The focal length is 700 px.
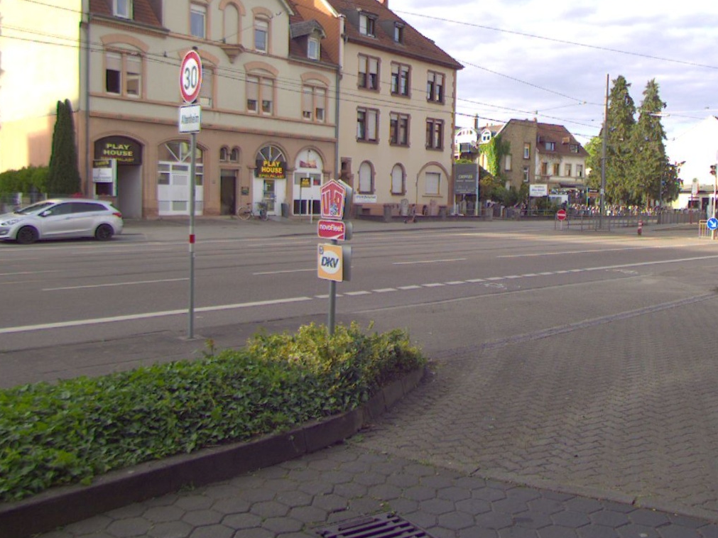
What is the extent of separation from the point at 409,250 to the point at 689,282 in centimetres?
879

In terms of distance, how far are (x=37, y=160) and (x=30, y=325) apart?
94.4 ft

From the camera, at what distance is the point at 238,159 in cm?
3986

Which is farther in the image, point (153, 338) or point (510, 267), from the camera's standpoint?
point (510, 267)

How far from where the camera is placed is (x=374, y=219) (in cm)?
4123

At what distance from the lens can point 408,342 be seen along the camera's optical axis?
292 inches

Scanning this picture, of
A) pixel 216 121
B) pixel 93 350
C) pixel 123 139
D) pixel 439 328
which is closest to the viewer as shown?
pixel 93 350

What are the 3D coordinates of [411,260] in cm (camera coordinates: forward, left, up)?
(1830, -140, 23)

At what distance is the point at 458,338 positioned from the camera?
28.7ft

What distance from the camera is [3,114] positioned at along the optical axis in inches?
1570

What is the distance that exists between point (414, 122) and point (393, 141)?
2.67 metres

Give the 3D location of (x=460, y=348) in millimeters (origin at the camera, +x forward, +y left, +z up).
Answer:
(8240, -1212, -903)

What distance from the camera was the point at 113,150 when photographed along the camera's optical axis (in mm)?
35205

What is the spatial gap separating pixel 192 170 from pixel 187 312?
2930 centimetres

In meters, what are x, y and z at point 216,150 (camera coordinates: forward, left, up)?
(38.92, 7.72, 6.23)

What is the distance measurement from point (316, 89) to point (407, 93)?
8269 millimetres

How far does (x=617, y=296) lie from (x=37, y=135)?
32589mm

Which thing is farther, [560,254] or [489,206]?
[489,206]

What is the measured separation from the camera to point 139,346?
316 inches

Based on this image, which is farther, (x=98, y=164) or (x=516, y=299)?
(x=98, y=164)

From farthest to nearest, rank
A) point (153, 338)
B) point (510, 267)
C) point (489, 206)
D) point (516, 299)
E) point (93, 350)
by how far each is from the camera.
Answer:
point (489, 206), point (510, 267), point (516, 299), point (153, 338), point (93, 350)

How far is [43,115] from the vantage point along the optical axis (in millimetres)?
35865

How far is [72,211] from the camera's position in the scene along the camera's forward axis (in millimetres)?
26131
